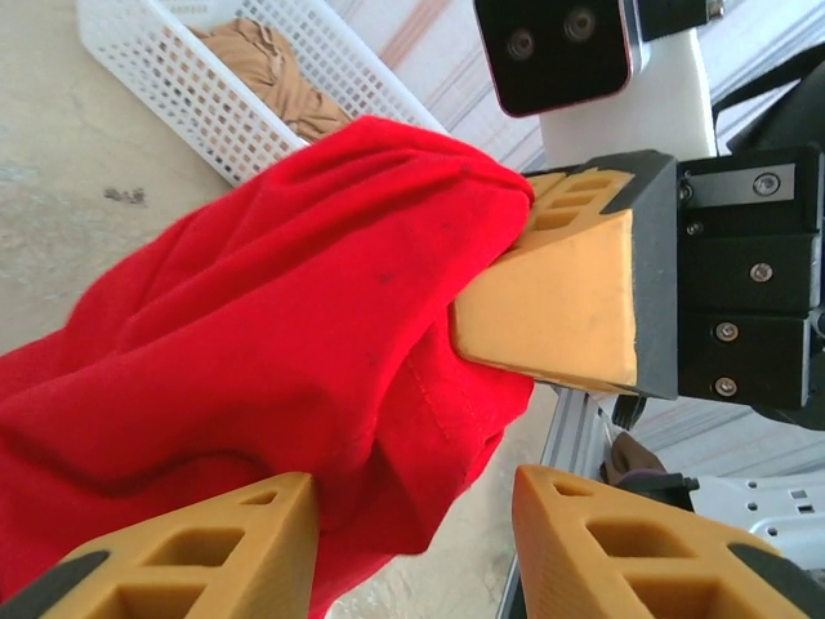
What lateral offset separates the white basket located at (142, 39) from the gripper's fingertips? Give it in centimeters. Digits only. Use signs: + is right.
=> -20.6
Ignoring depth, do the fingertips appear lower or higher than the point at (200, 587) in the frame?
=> higher
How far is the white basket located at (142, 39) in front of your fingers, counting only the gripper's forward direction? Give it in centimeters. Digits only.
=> 36.0
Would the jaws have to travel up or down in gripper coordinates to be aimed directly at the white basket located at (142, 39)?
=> up
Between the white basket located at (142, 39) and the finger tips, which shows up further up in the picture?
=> the white basket located at (142, 39)
